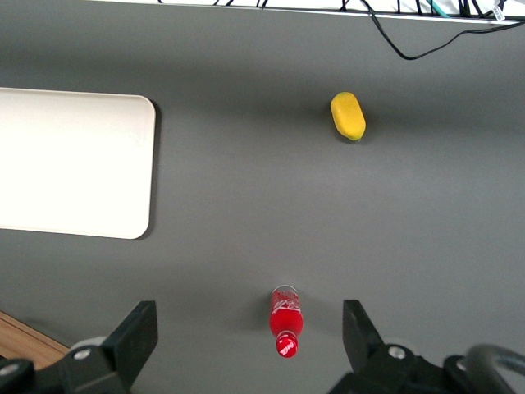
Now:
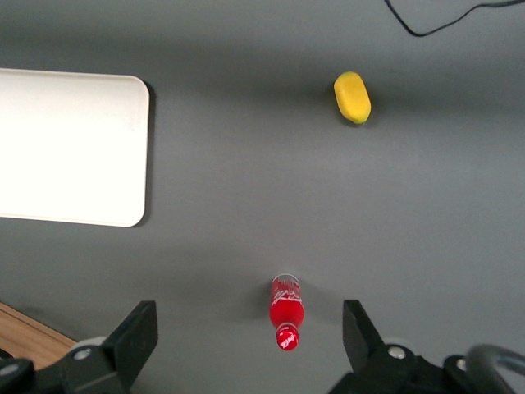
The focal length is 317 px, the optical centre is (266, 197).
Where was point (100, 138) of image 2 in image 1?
[107, 153]
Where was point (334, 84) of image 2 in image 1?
[330, 104]
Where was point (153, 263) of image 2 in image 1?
[156, 274]
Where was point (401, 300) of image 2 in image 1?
[398, 311]
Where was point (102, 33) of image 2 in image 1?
[112, 55]
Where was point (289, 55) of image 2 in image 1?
[288, 76]
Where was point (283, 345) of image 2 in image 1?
[282, 353]
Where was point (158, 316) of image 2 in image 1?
[160, 327]
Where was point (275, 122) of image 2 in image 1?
[274, 139]
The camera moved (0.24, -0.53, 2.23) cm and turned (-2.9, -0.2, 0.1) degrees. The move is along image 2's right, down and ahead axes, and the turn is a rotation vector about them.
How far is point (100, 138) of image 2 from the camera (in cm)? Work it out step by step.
Match in image 1: (107, 153)
Lens distortion: small
Without the rotation = (107, 153) rotated by (2.9, 0.2, -0.1) degrees = (107, 137)
Parallax in x = 107 - 100 = 7 px, too small to triangulate
Depth by eye ≈ 56.5 cm
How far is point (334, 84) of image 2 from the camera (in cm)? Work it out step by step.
Match in image 1: (330, 104)
Lens distortion: small
Without the rotation = (330, 104) rotated by (2.9, 0.2, -0.1) degrees = (332, 86)
Parallax in x = 332 - 334 = -2 px, too small to triangulate
Depth by eye ≈ 52.5 cm
